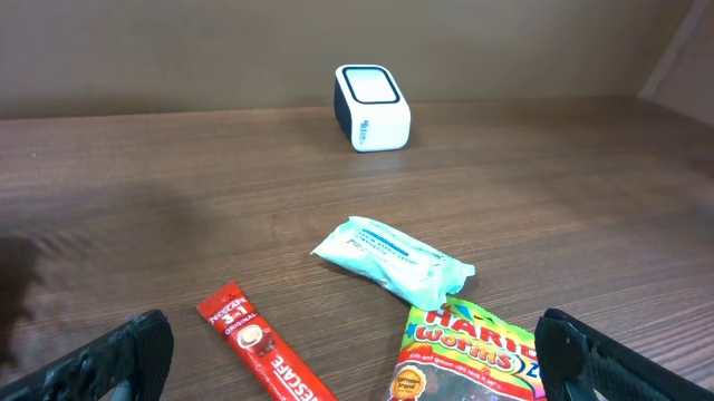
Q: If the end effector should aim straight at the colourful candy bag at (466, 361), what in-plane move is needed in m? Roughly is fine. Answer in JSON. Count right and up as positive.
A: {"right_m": 0.07, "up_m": -0.13}
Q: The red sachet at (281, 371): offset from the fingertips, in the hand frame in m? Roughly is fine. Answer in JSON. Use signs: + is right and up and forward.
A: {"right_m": -0.05, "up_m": -0.14, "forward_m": 0.09}
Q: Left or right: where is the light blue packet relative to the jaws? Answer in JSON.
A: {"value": "right"}
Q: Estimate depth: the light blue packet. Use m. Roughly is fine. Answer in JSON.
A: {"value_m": 0.32}
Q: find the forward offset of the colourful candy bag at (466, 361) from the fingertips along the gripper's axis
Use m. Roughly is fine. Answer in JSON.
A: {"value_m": 0.10}
